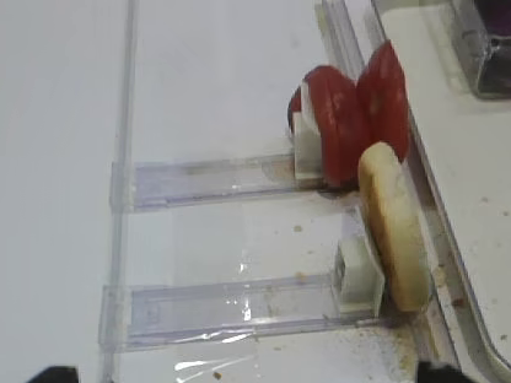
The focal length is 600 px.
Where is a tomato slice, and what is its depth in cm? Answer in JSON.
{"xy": [382, 80], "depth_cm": 36.2}
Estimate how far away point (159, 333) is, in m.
0.337
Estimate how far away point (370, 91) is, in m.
0.369
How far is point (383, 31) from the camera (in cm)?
48.0
